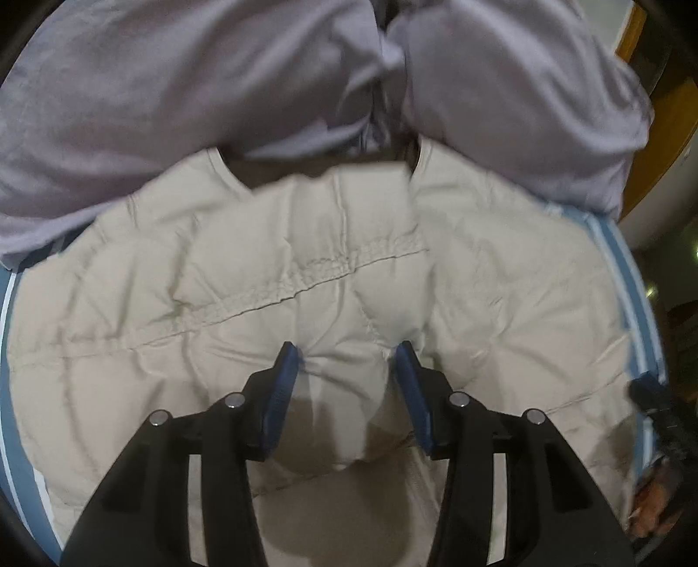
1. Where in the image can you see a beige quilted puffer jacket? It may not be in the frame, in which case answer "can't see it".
(305, 271)
